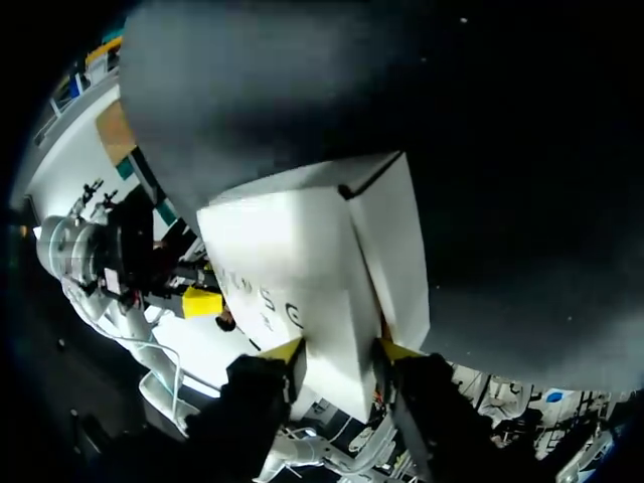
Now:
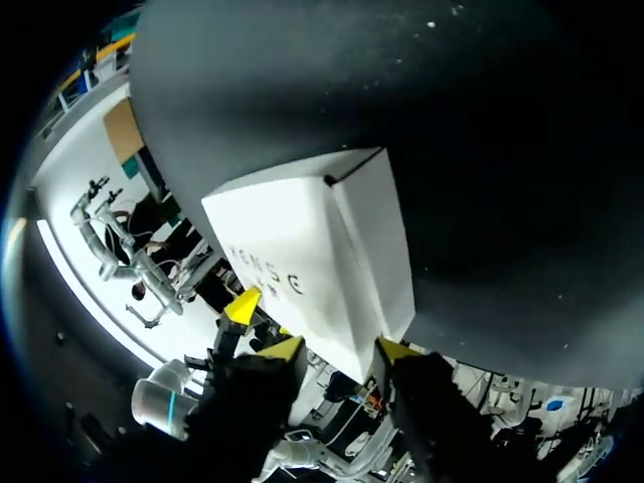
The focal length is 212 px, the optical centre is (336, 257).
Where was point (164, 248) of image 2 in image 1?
[161, 247]
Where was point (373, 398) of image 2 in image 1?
[375, 393]
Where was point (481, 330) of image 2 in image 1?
[488, 342]
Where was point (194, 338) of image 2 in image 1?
[194, 336]
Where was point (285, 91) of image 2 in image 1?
[281, 90]
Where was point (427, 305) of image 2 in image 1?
[435, 318]
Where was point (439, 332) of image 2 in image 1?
[445, 341]
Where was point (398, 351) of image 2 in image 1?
on the gripper
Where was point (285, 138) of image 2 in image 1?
[282, 144]
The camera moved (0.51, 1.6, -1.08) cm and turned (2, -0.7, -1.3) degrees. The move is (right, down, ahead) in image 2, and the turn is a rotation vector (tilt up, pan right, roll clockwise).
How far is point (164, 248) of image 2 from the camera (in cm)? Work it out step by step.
Same point in image 1: (161, 247)
Lens distortion: too large to triangulate
Depth ≈ 194.0 cm
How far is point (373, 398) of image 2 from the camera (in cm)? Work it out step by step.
Same point in image 1: (375, 393)
Lens distortion: too large to triangulate
Depth ≈ 115.9 cm
